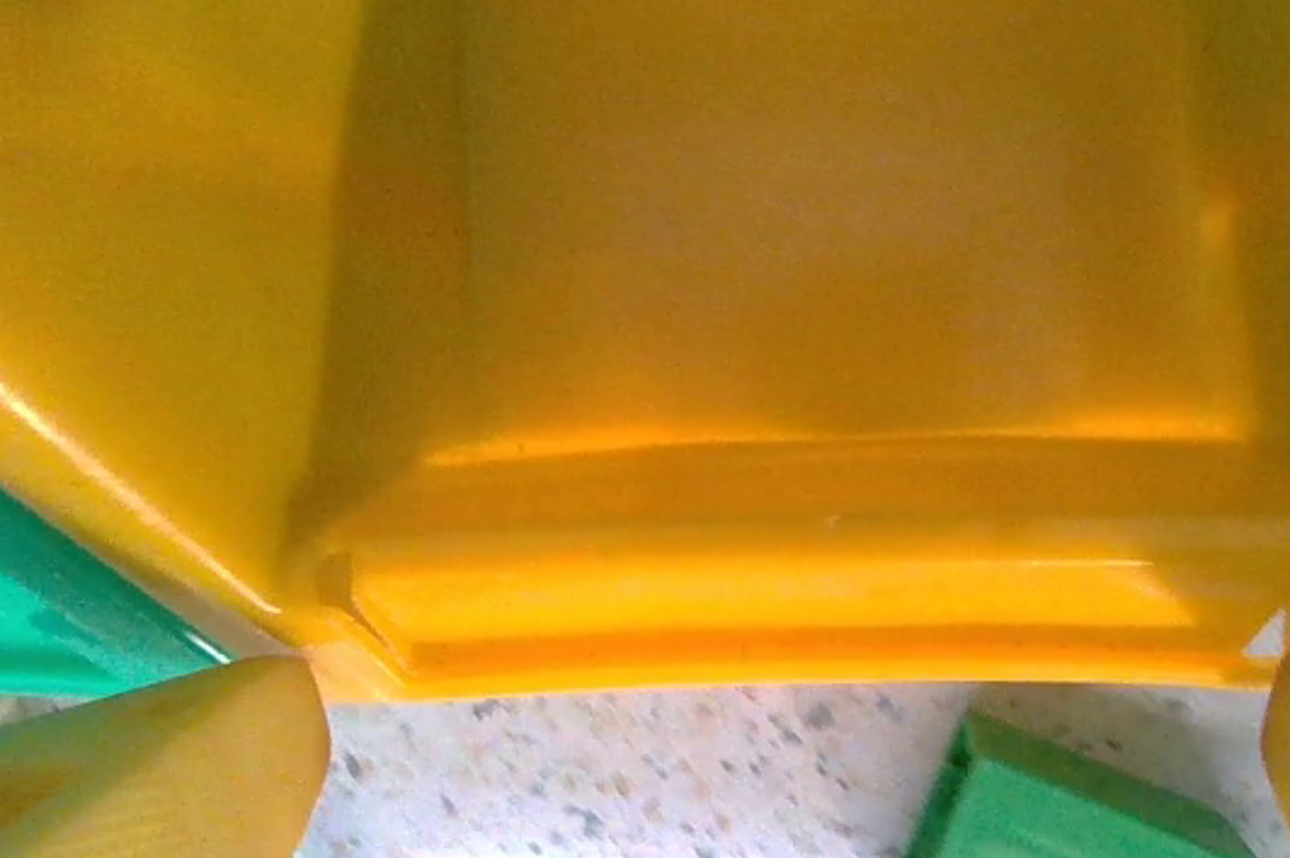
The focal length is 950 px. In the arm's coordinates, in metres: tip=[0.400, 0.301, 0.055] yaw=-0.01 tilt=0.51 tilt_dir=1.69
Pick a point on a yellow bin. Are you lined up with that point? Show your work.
Yellow bin: at (823, 248)
Going straight down, the gripper lands at: (791, 706)
Offset right in the image: about 0.002 m
Offset up in the image: about 0.051 m
Image right, in the arm's axes = (cos(yaw), sin(yaw)) = (cos(-0.01), sin(-0.01)) = (1.000, -0.010)
Image up, in the arm's axes = (-sin(yaw), cos(yaw)) = (0.010, 1.000)
Move = offset right * image right + offset up * image up = 0.002 * (1.000, -0.010) + 0.051 * (0.010, 1.000) = (0.003, 0.051) m
Goal = tip + move = (0.400, 0.301) + (0.003, 0.051) = (0.403, 0.352) m
Length of the move = sqrt(0.003^2 + 0.051^2) = 0.051 m
Lined up (within 0.02 m)? 0.051 >= 0.02, so no
